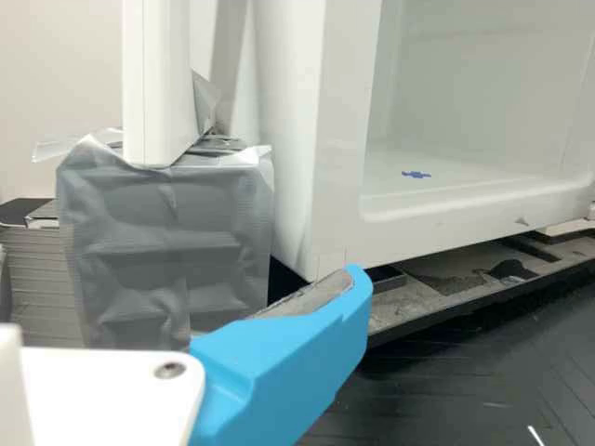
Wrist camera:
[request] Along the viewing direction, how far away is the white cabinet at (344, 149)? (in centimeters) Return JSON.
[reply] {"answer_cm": 21.0}
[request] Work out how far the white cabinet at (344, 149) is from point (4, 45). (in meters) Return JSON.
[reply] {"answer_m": 0.744}
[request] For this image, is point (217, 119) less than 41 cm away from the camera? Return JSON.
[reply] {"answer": true}
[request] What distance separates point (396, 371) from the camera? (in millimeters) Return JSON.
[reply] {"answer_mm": 221}
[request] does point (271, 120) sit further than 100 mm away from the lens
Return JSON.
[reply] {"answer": true}
